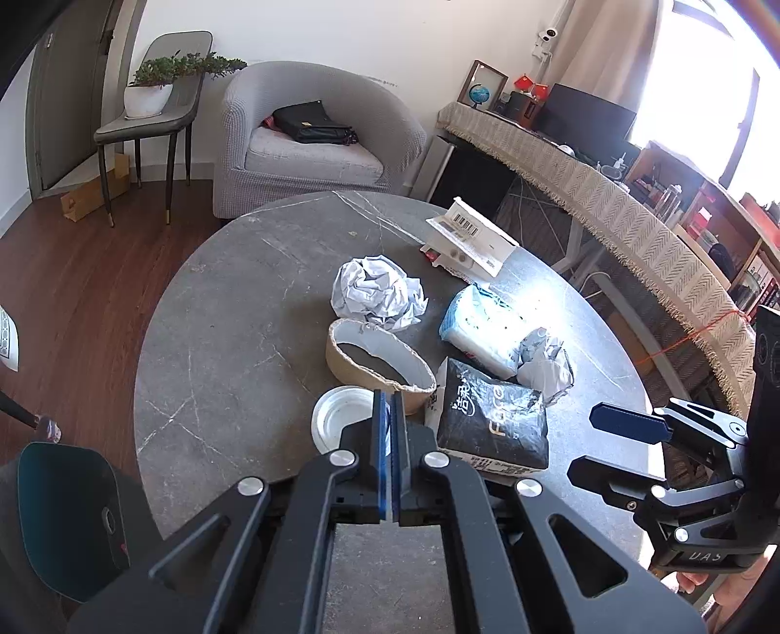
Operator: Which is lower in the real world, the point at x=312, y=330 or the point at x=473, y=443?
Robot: the point at x=312, y=330
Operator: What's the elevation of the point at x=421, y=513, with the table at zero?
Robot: 6.0 cm
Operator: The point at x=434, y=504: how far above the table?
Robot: 6.1 cm
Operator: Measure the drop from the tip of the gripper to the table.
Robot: 2.3 cm
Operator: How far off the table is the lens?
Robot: 13.4 cm
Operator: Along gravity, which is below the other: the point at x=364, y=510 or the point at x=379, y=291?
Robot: the point at x=379, y=291
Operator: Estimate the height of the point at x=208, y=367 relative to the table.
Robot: 0.0 cm
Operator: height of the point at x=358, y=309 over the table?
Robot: 2.2 cm
